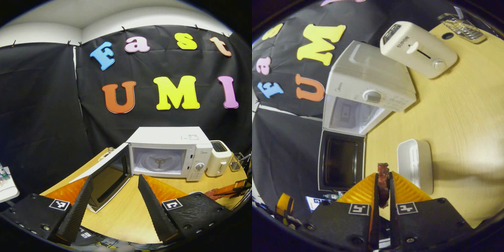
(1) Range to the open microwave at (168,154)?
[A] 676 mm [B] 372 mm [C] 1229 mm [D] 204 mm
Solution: [A] 676 mm
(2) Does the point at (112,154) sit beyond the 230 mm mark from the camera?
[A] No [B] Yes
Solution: [B] Yes
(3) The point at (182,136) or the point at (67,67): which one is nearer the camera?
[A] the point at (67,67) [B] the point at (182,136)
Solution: [B] the point at (182,136)
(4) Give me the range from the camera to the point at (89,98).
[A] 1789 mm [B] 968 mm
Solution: [B] 968 mm
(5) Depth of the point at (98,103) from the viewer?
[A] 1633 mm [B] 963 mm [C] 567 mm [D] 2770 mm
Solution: [B] 963 mm
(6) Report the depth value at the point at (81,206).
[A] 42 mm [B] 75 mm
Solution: [B] 75 mm
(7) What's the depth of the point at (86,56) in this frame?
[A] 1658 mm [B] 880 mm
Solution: [B] 880 mm
